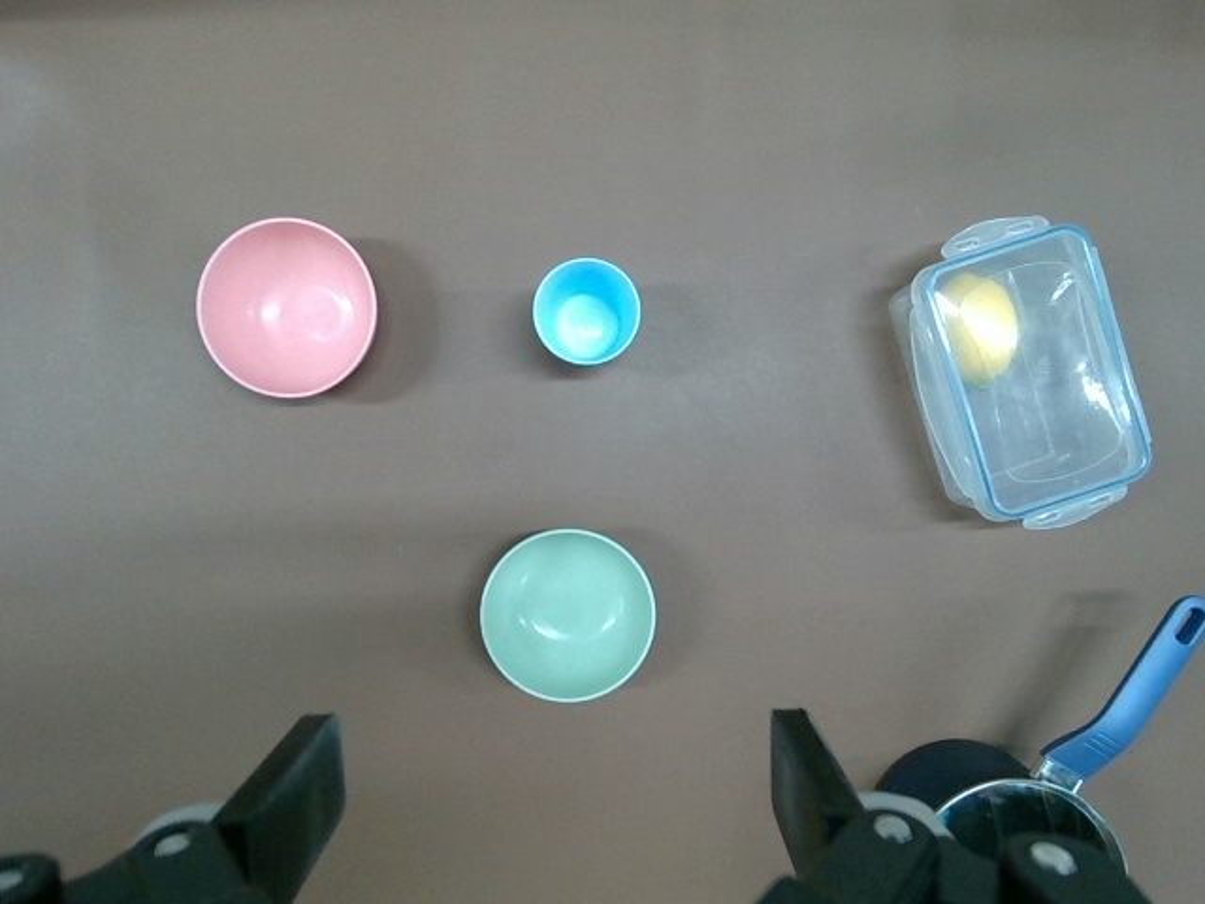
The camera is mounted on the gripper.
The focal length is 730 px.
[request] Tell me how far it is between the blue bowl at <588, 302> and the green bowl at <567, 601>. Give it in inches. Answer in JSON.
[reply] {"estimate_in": 9.7}
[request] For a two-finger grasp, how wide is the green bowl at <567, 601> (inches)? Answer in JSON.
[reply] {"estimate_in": 5.5}
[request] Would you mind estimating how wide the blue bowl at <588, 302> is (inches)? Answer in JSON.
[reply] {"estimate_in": 3.2}
